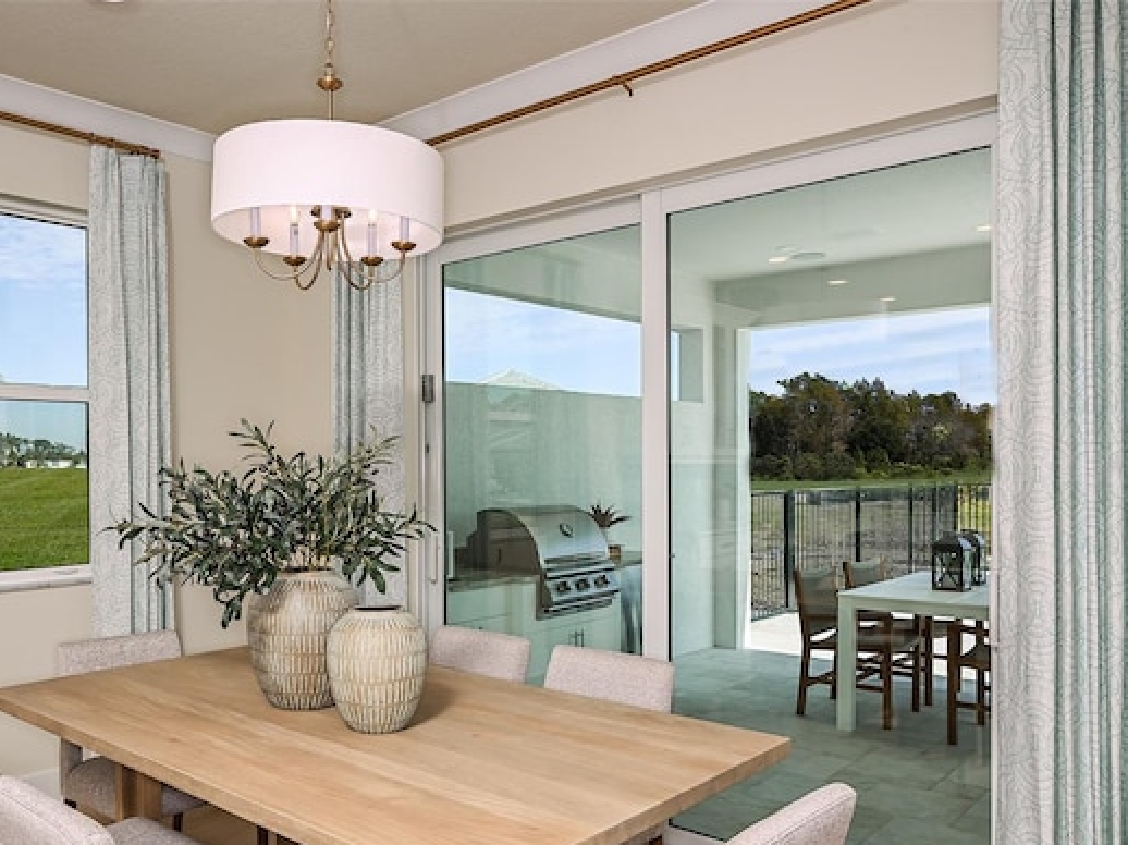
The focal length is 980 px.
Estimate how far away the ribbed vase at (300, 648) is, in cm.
233.4
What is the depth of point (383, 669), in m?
2.113
